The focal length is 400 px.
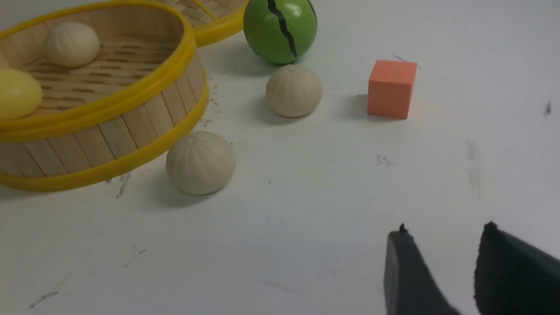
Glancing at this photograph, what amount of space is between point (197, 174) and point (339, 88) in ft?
0.58

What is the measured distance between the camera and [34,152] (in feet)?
1.01

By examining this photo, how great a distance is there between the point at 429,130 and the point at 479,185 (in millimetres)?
67

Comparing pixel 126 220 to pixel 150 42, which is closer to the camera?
pixel 126 220

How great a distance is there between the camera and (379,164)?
1.037ft

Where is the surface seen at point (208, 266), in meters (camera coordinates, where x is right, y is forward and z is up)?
(-0.054, 0.269, -0.069)

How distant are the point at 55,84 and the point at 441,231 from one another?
15.15 inches

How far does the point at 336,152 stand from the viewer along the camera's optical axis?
33.2 cm

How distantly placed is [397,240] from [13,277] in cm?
29.1

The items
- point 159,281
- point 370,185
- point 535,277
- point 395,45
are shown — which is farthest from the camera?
point 395,45

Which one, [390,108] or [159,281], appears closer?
[159,281]

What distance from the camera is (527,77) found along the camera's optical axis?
372mm

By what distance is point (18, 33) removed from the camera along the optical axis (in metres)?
0.41

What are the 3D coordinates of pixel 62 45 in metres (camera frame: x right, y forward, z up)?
(-0.231, 0.408, 0.122)

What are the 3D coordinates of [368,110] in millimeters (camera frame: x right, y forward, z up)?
(72, 357, 49)

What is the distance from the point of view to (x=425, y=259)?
25.4 cm

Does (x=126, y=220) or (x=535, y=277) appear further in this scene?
(x=126, y=220)

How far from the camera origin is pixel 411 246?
10.0cm

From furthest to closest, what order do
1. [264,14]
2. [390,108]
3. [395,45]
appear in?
[395,45] → [264,14] → [390,108]

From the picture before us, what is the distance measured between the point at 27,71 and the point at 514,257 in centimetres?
48.0

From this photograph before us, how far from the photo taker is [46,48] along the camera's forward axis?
0.41m

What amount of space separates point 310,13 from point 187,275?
0.28 metres

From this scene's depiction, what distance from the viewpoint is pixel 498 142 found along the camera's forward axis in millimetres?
318
